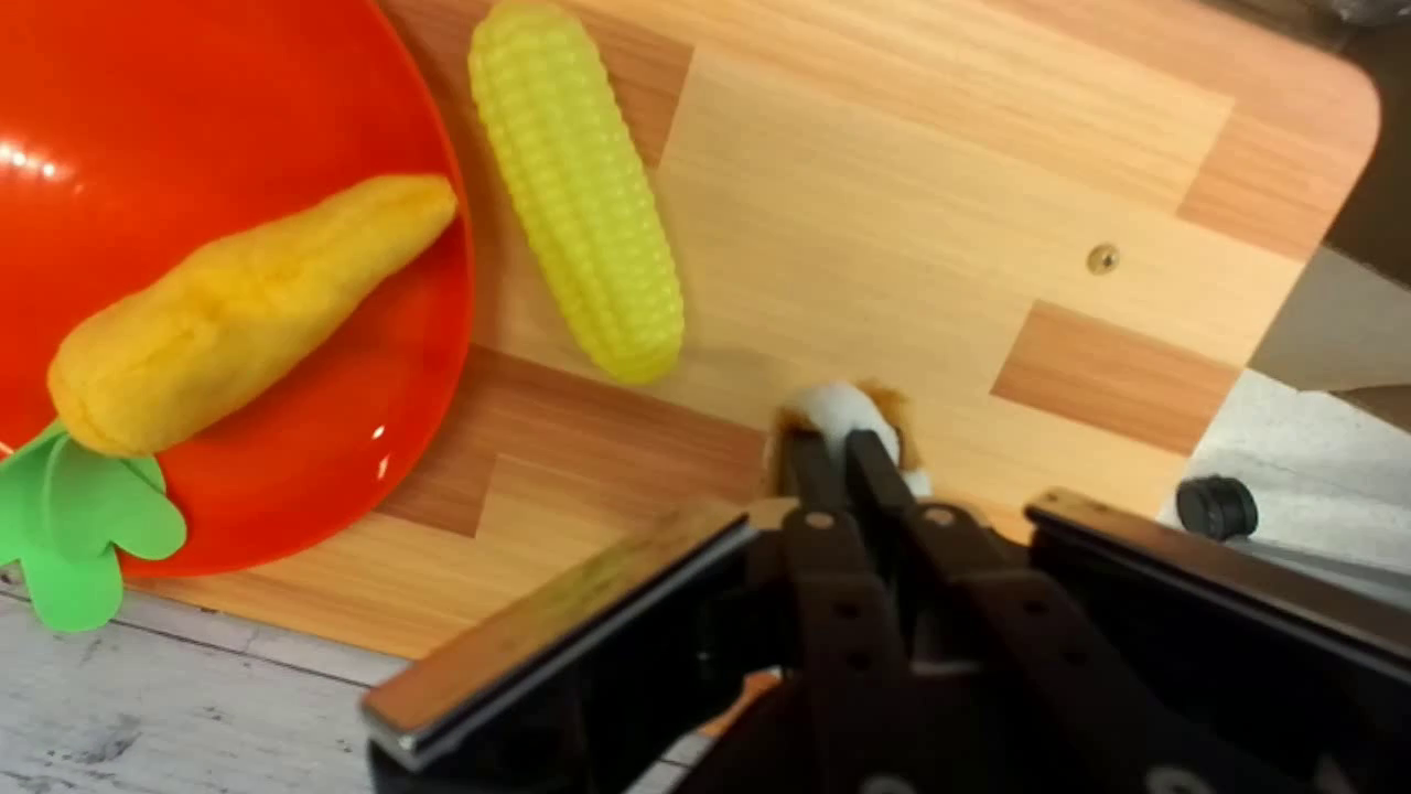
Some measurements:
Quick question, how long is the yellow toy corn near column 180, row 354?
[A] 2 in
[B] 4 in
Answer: B
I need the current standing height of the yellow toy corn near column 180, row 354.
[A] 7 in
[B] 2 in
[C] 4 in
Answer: B
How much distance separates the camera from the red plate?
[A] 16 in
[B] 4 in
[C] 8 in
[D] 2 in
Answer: C
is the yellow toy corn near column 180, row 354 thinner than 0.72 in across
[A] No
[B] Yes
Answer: A
